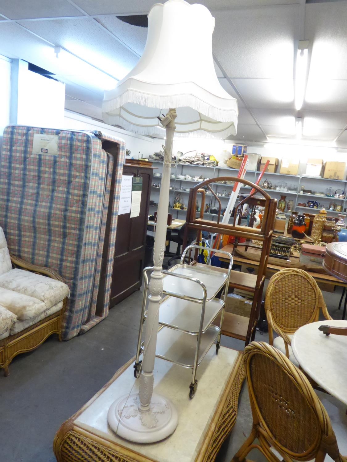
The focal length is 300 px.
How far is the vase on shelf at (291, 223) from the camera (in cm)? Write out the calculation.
Edge pixels: (295, 211), (287, 234)
Actual span: about 35.0 cm
Span in pixels = sqrt((295 - 287)^2 + (234 - 211)^2) = 24 px
Depth = focal length * actual span / span in pixels = 300 * 35.0 / 24 = 437.5 cm
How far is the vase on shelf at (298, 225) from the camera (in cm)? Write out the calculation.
Edge pixels: (300, 214), (297, 238)
Actual span: about 34.2 cm
Span in pixels = sqrt((300 - 297)^2 + (238 - 214)^2) = 24 px
Depth = focal length * actual span / span in pixels = 300 * 34.2 / 24 = 427.5 cm
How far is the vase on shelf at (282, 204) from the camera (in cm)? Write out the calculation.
Edge pixels: (283, 195), (280, 211)
Actual span: about 34.2 cm
Span in pixels = sqrt((283 - 280)^2 + (211 - 195)^2) = 16 px
Depth = focal length * actual span / span in pixels = 300 * 34.2 / 16 = 641.2 cm
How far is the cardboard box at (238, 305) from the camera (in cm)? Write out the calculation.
Edge pixels: (226, 302), (251, 308)
Actual span: about 26.4 cm
Span in pixels = sqrt((251 - 226)^2 + (308 - 302)^2) = 26 px
Depth = focal length * actual span / span in pixels = 300 * 26.4 / 26 = 304.6 cm
